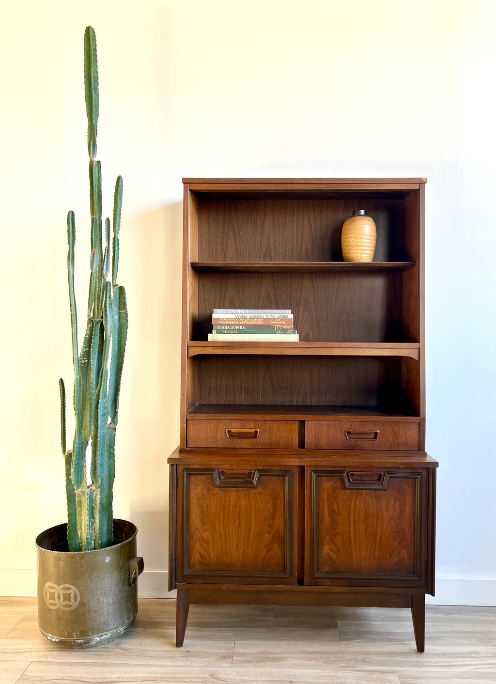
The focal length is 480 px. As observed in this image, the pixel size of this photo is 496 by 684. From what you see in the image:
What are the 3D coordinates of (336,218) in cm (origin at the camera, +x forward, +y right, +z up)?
(215, 40, 56)

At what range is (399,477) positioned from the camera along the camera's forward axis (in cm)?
178

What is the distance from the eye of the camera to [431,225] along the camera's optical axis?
215cm

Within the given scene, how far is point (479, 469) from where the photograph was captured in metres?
2.16

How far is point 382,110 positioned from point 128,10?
1.26m

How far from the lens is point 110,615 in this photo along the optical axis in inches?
70.5

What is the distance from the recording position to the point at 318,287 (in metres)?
2.15

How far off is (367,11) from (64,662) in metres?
2.95

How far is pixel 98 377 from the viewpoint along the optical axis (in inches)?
72.5

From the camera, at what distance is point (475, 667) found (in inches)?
66.2

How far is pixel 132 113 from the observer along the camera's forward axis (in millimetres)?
2201

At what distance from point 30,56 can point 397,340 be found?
6.98 ft

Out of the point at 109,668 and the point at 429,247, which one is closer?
the point at 109,668

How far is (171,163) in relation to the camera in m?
2.19

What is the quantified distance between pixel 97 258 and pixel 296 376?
0.98m

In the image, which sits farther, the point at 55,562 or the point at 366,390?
the point at 366,390

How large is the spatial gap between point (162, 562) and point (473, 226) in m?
2.09

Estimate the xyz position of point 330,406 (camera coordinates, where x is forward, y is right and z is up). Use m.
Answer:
(2.13, 0.37, -0.29)

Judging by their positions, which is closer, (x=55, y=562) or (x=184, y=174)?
(x=55, y=562)

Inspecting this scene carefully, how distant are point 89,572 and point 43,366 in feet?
3.11

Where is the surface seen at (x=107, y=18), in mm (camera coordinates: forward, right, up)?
(2193, -648, 1492)
